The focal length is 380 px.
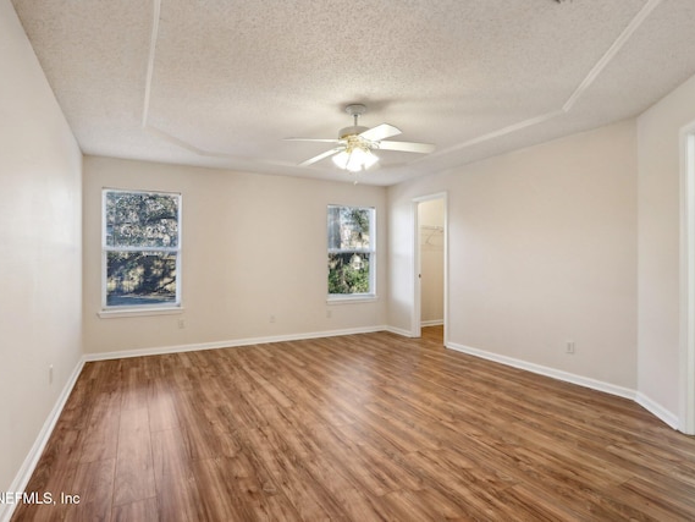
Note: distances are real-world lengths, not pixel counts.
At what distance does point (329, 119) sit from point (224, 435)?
2.75 m

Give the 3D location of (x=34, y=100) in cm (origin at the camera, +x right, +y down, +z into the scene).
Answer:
(-197, -101, 235)

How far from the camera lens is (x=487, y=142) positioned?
4.21m

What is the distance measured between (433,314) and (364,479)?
5398 millimetres

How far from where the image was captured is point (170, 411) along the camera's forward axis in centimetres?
309

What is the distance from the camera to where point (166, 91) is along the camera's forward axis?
289 cm

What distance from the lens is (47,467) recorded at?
221cm

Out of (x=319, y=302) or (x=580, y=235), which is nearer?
(x=580, y=235)

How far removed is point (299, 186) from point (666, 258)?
4481mm

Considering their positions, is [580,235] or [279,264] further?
[279,264]

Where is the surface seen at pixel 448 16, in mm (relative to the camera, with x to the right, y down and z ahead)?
(538, -1302, 2055)

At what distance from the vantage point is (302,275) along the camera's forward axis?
6.00 m

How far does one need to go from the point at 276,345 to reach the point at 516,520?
4102 millimetres

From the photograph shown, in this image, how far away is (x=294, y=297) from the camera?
19.4ft

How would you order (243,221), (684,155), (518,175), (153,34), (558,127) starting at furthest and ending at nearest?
(243,221)
(518,175)
(558,127)
(684,155)
(153,34)

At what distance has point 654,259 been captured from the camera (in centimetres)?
322

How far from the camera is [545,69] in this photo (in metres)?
2.64

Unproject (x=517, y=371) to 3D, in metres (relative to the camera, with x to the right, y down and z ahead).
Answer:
(1.89, 1.23, 4.33)

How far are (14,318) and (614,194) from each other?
15.2ft

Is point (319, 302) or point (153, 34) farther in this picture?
point (319, 302)

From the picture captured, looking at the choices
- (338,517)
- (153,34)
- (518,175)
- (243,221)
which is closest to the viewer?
(338,517)

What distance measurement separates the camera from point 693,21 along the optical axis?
211 cm

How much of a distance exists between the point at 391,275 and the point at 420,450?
4.30m
